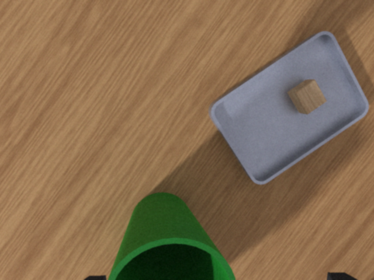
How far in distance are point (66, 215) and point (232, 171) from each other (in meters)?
0.131

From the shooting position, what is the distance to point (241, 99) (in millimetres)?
251

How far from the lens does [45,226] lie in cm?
25.1

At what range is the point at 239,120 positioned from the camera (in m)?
0.254

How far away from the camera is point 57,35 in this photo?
0.230 metres

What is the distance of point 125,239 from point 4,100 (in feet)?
0.430

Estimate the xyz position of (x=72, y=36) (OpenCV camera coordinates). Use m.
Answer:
(-0.079, -0.072, 0.232)

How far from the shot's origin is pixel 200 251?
22.4cm

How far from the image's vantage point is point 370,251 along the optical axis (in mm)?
292

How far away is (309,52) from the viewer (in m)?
0.252

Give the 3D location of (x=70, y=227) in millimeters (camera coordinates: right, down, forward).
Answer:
(-88, 67, 254)

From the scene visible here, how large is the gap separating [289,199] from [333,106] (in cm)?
8.2

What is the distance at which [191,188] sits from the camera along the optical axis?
10.28 inches

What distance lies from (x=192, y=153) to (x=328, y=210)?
12.7 cm

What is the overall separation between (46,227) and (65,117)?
0.277 feet

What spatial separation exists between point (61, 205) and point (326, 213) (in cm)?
21.3

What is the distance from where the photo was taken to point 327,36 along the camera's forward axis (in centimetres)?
24.6

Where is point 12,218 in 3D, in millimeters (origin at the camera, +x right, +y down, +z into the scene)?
(-129, 58, 247)
